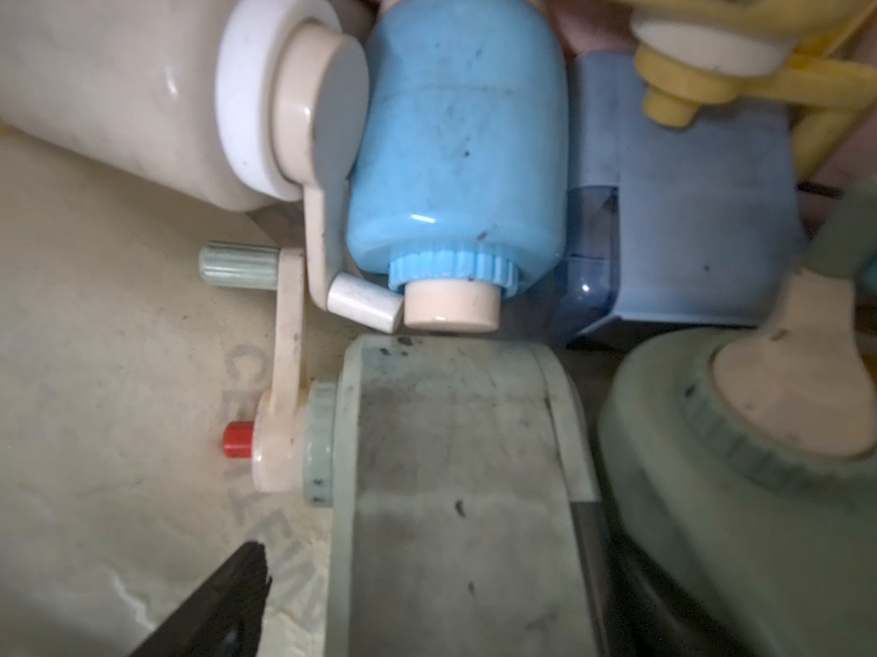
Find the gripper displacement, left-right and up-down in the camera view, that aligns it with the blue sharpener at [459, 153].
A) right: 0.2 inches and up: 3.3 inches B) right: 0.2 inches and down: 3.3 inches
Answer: A)
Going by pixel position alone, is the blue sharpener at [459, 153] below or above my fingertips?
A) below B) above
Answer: B)
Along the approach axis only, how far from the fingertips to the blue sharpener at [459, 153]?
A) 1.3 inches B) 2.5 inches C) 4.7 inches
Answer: A)
